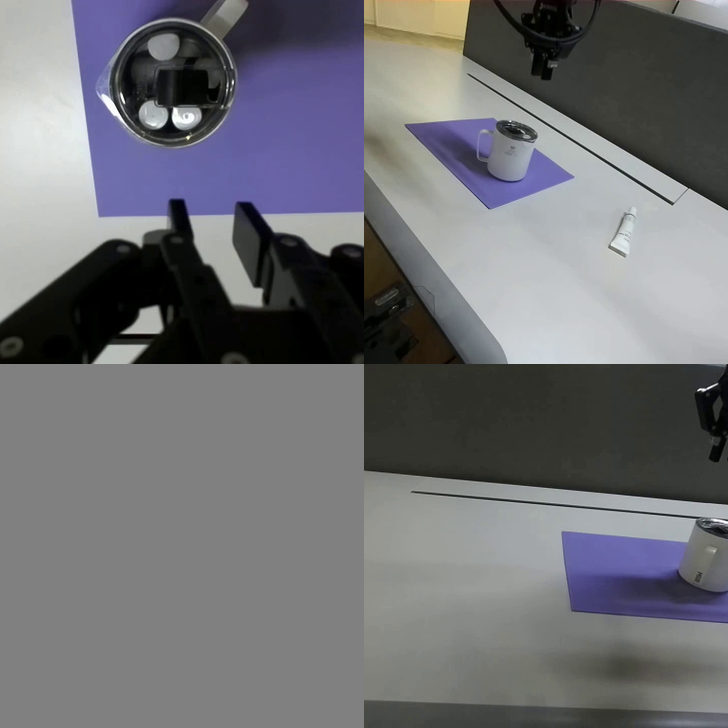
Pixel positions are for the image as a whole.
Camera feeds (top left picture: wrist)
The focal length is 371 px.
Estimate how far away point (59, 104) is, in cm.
35.5
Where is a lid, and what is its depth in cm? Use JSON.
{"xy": [180, 87], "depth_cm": 24.8}
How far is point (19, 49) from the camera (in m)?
0.335
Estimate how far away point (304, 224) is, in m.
0.394
